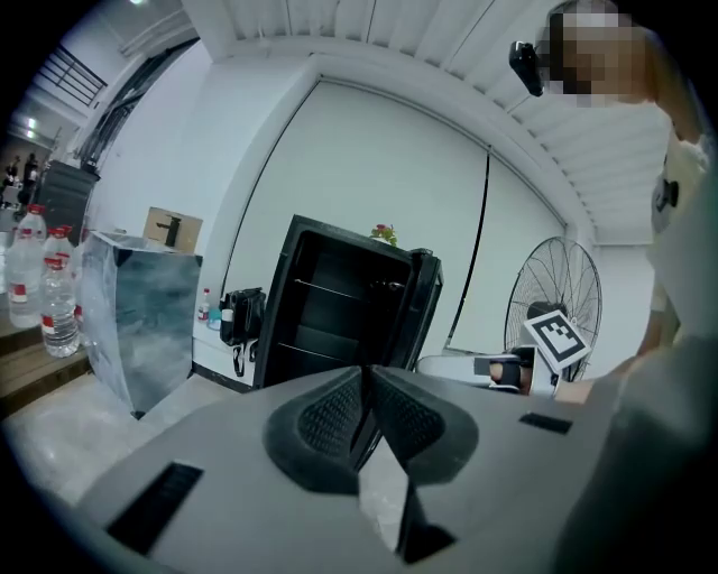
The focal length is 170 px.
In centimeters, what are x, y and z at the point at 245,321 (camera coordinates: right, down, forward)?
(-65.0, 20.2, 82.8)

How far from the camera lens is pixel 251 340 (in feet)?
2.93

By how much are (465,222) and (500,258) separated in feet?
1.67

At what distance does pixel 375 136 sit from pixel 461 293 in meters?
1.42

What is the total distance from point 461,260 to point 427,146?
3.259 feet

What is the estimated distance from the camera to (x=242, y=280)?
3.373 ft

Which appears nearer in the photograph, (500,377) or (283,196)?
(500,377)

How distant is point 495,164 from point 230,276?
2.55 m

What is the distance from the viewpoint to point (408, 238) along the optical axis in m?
1.14

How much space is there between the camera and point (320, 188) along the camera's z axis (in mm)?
1045

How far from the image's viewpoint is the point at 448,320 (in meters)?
1.24

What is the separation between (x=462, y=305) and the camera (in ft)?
4.09

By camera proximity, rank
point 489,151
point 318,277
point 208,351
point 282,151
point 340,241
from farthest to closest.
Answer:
1. point 489,151
2. point 282,151
3. point 208,351
4. point 318,277
5. point 340,241

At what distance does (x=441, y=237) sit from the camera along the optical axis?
117.8 cm

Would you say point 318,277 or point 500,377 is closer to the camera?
point 500,377

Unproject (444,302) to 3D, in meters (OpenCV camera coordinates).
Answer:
(0.643, 0.131, 1.225)

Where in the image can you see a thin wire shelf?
(343, 292)

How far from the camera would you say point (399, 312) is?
46.4cm
